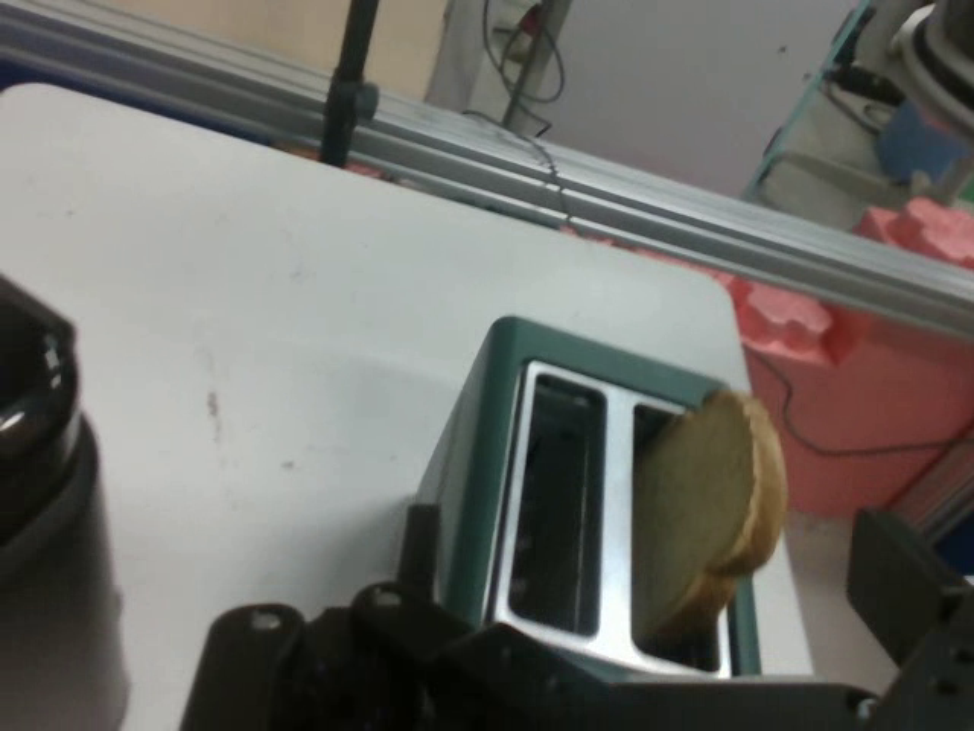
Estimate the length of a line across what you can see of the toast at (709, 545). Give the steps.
True size: about 9.9 cm
Edge pixels: (709, 396), (709, 629)
Size in the image = 629 - 396 = 233 px
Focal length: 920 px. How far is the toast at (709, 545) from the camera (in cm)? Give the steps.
Distance = focal length * true size / size in the image = 920 * 9.9 / 233 = 39.1 cm
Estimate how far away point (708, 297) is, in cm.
78.1
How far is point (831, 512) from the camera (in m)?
1.419
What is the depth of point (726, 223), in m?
0.986
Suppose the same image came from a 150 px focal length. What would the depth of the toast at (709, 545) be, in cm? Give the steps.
Distance = focal length * true size / size in the image = 150 * 9.9 / 233 = 6.4 cm
